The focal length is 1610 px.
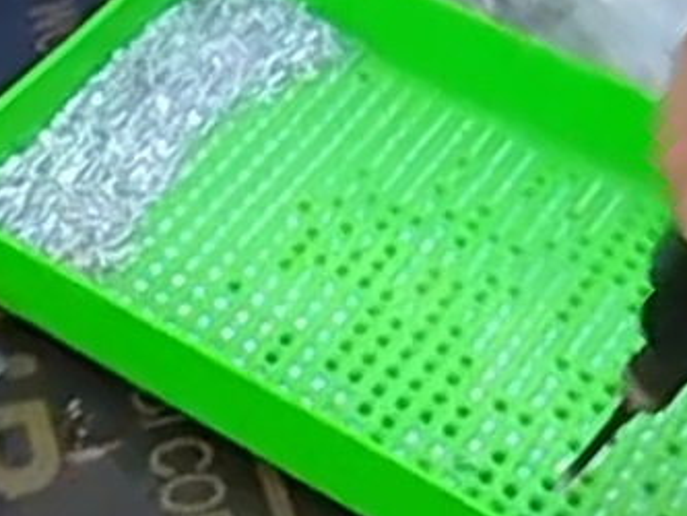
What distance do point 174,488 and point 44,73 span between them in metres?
0.130

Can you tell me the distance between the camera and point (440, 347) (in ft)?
1.392

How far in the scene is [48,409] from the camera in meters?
0.412

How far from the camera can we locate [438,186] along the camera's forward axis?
46.2cm

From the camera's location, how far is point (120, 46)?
47.2 centimetres

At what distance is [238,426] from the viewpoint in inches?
15.48

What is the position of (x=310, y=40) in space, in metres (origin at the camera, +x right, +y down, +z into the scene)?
(-0.010, -0.066, 0.487)

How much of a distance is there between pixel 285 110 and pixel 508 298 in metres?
0.090

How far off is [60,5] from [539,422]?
0.212 metres

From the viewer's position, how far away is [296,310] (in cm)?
42.8

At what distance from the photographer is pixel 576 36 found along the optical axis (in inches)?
17.92

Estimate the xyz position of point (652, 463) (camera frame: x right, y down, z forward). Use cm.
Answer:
(7.7, 5.1, 40.5)

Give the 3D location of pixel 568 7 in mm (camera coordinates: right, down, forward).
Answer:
(62, -69, 454)

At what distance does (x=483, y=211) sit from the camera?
1.499ft

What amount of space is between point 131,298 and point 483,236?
3.95 inches

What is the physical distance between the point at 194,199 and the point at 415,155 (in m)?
0.067

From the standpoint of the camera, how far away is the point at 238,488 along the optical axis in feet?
1.321

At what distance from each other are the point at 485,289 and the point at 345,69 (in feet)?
0.296
